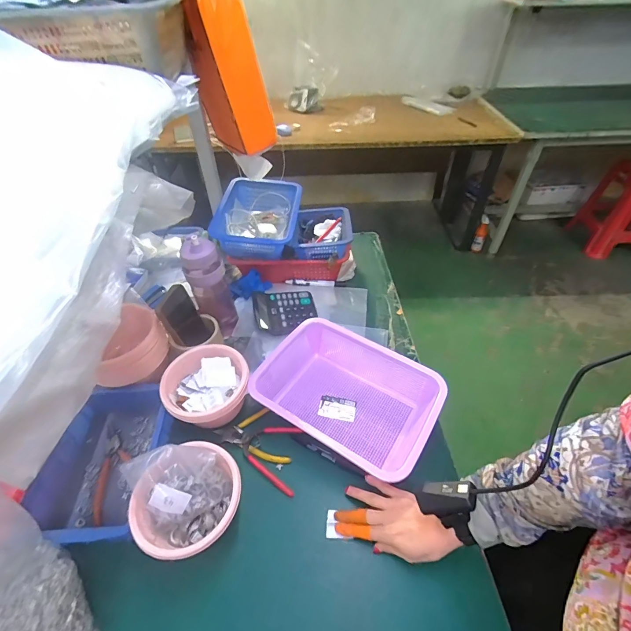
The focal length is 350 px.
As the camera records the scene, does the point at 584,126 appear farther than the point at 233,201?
Yes

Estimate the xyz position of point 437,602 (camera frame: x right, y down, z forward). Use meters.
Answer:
(0.173, 0.407, 0.496)

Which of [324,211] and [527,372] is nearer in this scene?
[324,211]

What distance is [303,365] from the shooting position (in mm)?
740

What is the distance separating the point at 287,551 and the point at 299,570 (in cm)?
3.1

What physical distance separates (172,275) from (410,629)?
2.931ft

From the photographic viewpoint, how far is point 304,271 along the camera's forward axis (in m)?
0.933

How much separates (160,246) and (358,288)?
0.584 meters

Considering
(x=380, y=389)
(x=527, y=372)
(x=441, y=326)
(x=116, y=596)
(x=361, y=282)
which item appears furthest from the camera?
(x=441, y=326)

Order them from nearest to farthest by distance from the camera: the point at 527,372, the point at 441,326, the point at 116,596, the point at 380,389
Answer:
the point at 116,596
the point at 380,389
the point at 527,372
the point at 441,326

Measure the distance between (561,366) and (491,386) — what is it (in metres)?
0.328

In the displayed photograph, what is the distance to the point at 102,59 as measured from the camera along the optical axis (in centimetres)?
46.0

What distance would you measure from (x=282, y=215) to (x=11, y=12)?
64.7cm

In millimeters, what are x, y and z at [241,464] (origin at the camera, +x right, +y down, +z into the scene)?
(-129, 258, 606)

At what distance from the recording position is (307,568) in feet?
1.765

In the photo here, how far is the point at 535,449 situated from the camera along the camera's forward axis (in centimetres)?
39.7

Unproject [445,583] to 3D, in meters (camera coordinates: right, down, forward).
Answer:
(0.188, 0.388, 0.506)

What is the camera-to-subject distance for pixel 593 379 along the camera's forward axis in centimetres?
176.6

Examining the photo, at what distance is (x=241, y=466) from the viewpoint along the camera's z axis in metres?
0.605

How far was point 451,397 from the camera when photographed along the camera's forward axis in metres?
1.737

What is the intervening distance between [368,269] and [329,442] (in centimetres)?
60.8

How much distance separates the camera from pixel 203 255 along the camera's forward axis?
670 millimetres

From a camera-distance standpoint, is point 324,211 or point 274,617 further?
point 324,211
